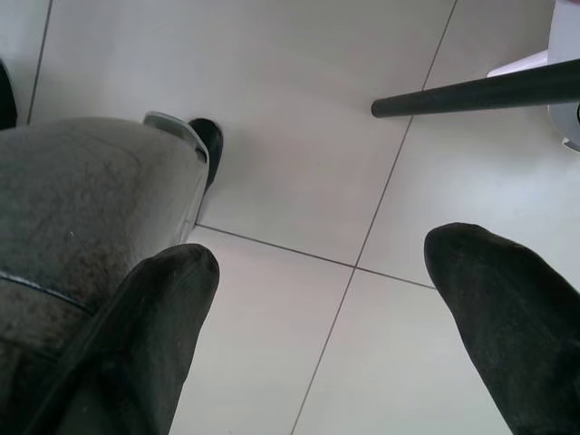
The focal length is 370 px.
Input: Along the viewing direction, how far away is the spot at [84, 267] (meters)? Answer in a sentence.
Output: From the lens, the spot at [84, 267] is about 0.083m away.
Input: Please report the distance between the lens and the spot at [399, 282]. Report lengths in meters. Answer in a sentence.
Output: The distance between the lens and the spot at [399, 282] is 0.698m.
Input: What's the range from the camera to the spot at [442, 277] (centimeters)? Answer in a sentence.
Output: Measured from the camera, the spot at [442, 277] is 9.6cm away.
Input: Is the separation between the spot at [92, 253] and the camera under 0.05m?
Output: no
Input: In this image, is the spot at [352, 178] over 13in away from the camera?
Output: yes
